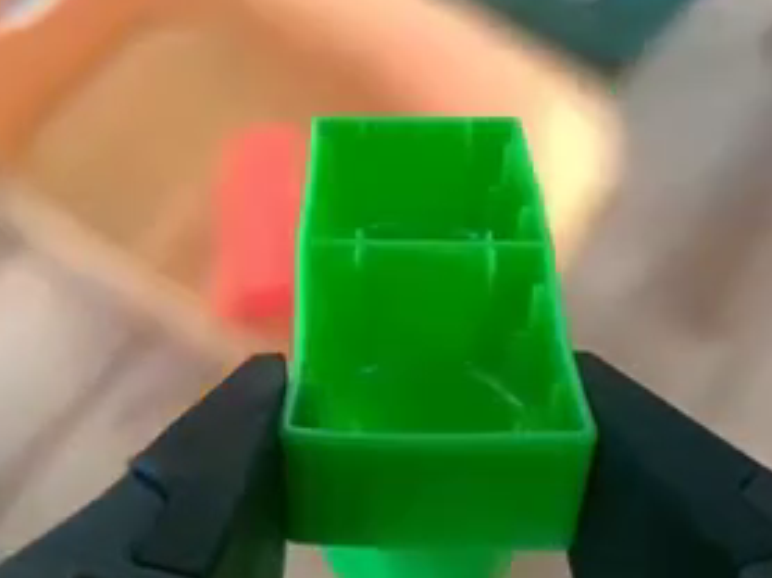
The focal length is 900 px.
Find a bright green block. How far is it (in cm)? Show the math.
Pixel: (429, 476)
Edge pixels: (292, 365), (573, 365)
Size in pixels = 573 - 292 = 281 px
Physical size ≈ 2.9 cm
Depth = focal length × physical size / size in pixels = 900 × 2.9 / 281 = 9.3 cm
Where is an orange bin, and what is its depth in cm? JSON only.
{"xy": [187, 18], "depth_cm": 38.1}
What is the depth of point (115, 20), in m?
0.365
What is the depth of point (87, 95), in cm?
36.3
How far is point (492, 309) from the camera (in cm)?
10.0
